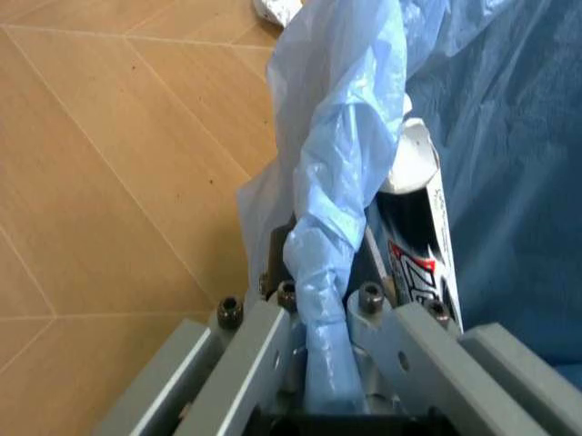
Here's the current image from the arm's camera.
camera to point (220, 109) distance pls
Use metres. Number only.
0.513
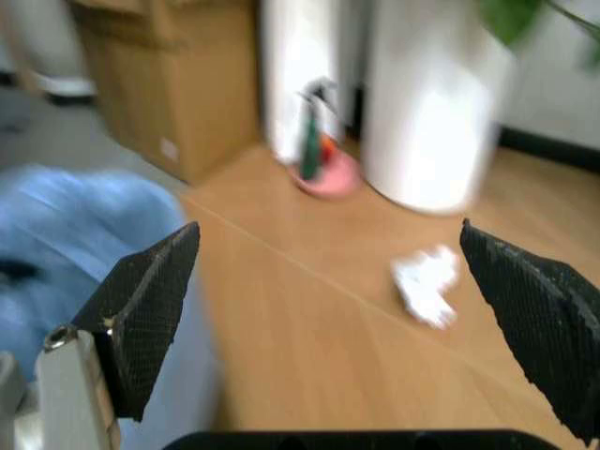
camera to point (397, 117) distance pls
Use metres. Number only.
0.782
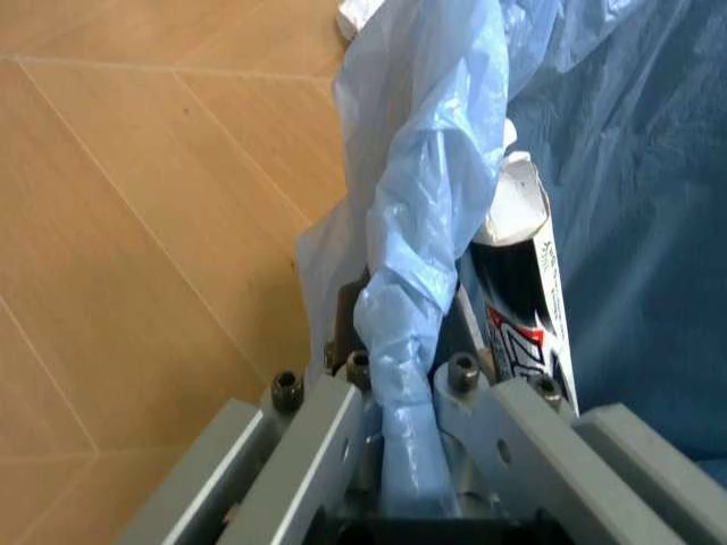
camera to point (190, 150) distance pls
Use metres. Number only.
0.481
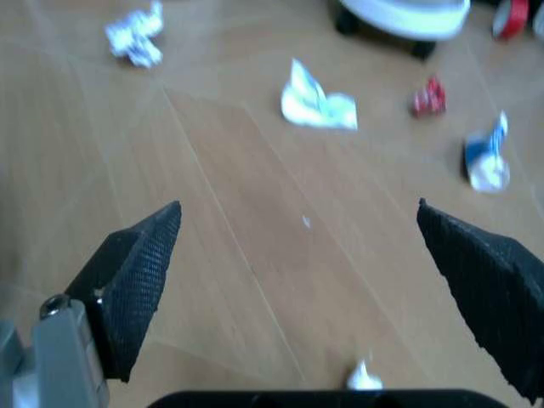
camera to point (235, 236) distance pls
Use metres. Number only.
0.426
